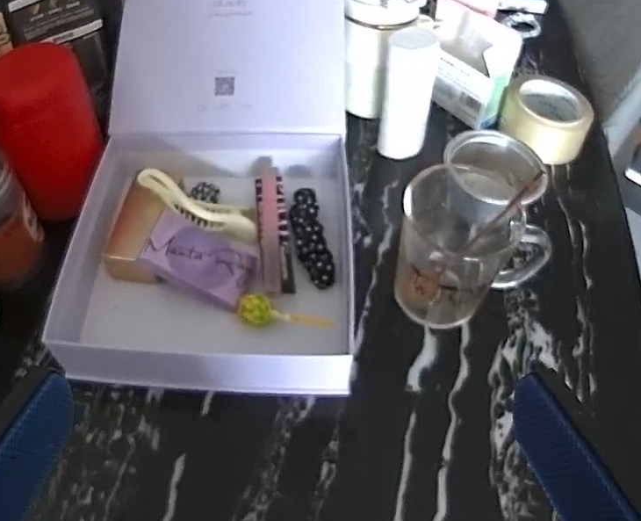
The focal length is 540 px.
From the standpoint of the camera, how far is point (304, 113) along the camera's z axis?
478mm

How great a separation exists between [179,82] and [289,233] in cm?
17.7

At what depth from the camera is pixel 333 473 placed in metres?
0.36

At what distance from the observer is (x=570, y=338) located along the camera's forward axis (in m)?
0.42

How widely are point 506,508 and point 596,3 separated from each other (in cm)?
74.4

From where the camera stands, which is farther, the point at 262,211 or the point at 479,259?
the point at 262,211

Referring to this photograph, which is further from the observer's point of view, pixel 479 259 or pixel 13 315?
pixel 13 315

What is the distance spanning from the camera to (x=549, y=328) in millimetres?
431

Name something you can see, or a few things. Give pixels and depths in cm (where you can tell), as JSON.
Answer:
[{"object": "strainer", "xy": [493, 163]}, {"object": "tape roll", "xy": [547, 119]}, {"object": "open lilac gift box", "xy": [95, 290], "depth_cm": 43.9}, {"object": "yellow-green lollipop", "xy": [257, 312], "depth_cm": 40.7}, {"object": "purple card box", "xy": [200, 268], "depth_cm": 41.7}, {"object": "black dotted clip", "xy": [312, 242], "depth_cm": 45.1}]

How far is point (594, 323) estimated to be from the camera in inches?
17.02

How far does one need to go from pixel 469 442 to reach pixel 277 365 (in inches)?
6.06

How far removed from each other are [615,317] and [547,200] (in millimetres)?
143

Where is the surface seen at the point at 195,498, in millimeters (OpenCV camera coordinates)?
(-85, 168, 345)

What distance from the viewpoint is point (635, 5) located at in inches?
23.91

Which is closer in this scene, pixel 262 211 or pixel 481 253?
pixel 481 253

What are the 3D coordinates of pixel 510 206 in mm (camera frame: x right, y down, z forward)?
(137, -37, 371)

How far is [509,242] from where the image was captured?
38.1 centimetres

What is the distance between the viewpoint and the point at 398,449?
0.37 metres
